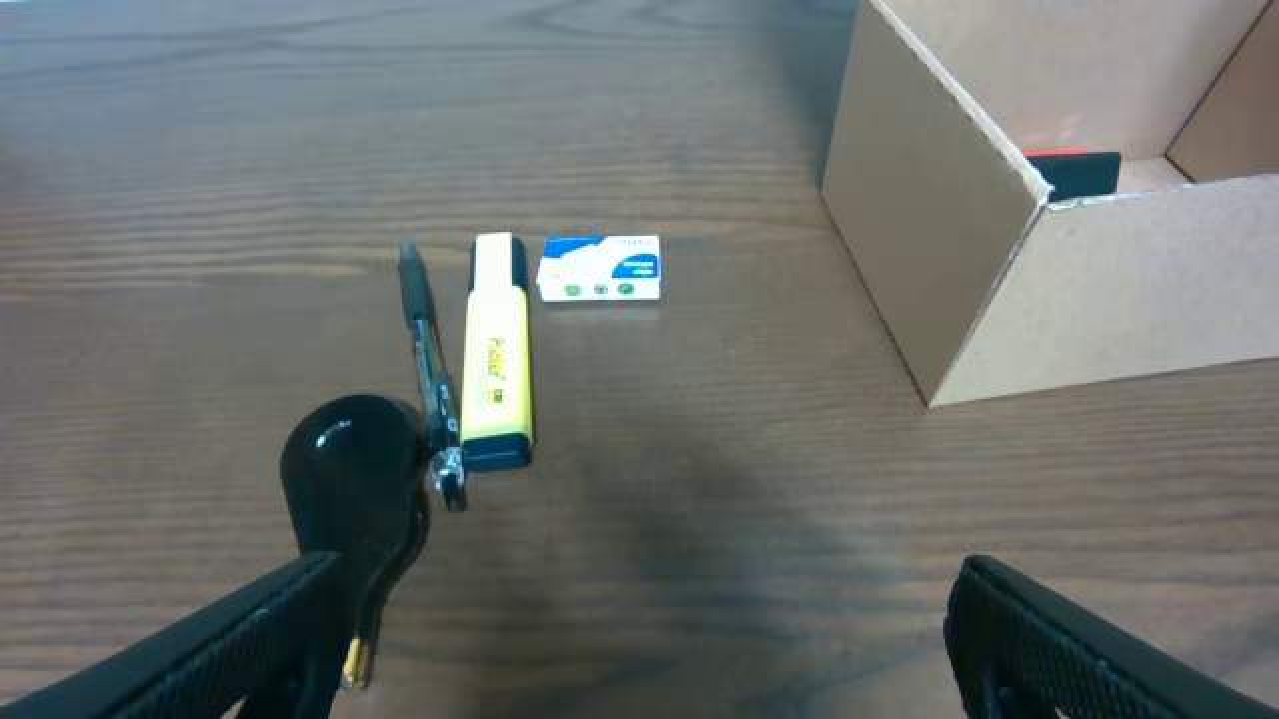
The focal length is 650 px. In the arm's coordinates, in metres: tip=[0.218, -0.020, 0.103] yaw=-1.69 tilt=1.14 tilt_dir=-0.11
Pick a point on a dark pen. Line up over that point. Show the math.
Dark pen: pixel (446, 472)
Where the gripper would land: below the image
Error right in the image ≈ -0.071 m
Error up in the image ≈ 0.077 m
Image right, in the arm's axes = (cos(yaw), sin(yaw)) = (cos(-1.69), sin(-1.69)) = (-0.119, -0.993)
Image up, in the arm's axes = (-sin(yaw), cos(yaw)) = (0.993, -0.119)
Move = error right · image right + error up · image up = -0.071 · (-0.119, -0.993) + 0.077 · (0.993, -0.119) = (0.085, 0.061) m
New position = tip + move = (0.218, -0.020) + (0.085, 0.061) = (0.303, 0.041) m
Length of the move = √(0.085² + 0.061²) = 0.105 m
Already lined up (within 0.02 m)? 0.105 ≥ 0.02, so no
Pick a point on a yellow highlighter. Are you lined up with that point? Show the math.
Yellow highlighter: pixel (494, 360)
Where the gripper would land: below the image
Error right in the image ≈ -0.059 m
Error up in the image ≈ 0.123 m
Image right, in the arm's axes = (cos(yaw), sin(yaw)) = (cos(-1.69), sin(-1.69)) = (-0.119, -0.993)
Image up, in the arm's axes = (-sin(yaw), cos(yaw)) = (0.993, -0.119)
Move = error right · image right + error up · image up = -0.059 · (-0.119, -0.993) + 0.123 · (0.993, -0.119) = (0.129, 0.044) m
New position = tip + move = (0.218, -0.020) + (0.129, 0.044) = (0.347, 0.024) m
Length of the move = √(0.129² + 0.044²) = 0.136 m
Lined up (within 0.02 m)? 0.136 ≥ 0.02, so no
